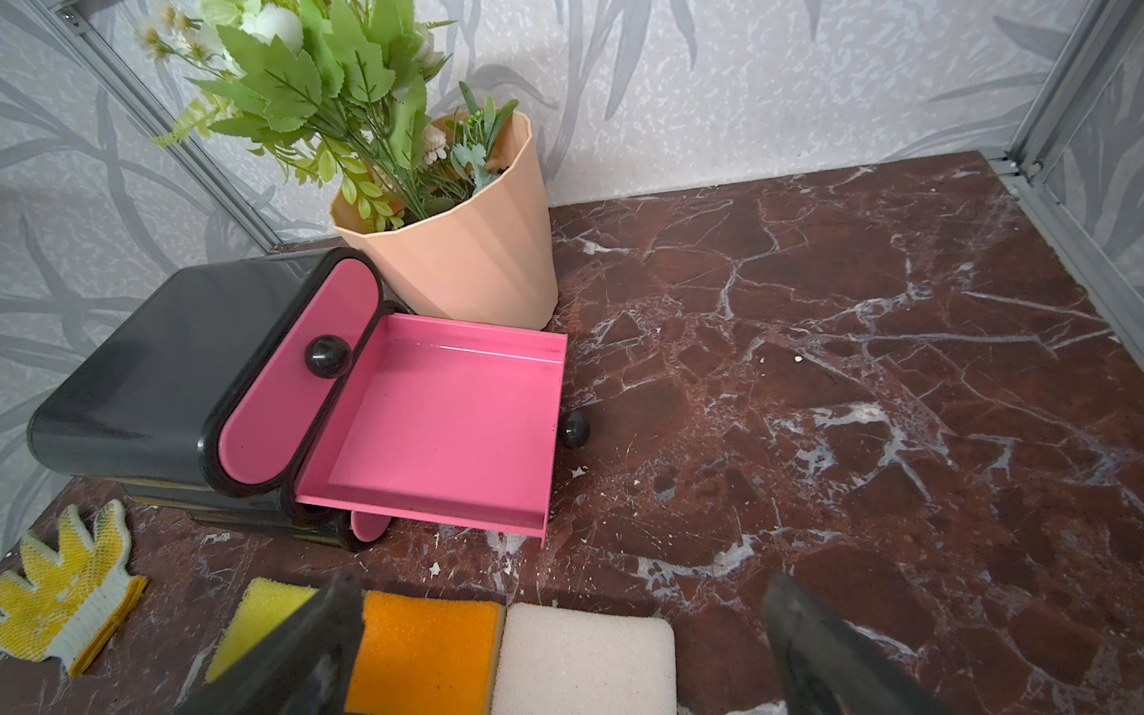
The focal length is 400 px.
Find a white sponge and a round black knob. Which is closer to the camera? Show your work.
White sponge: at (581, 664), depth ≈ 25.2 cm
Round black knob: at (328, 353), depth ≈ 28.5 cm
Depths: 25.2 < 28.5
Closer to the camera: white sponge
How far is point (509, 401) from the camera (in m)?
0.376
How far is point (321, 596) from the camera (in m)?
0.084
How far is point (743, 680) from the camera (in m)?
0.248
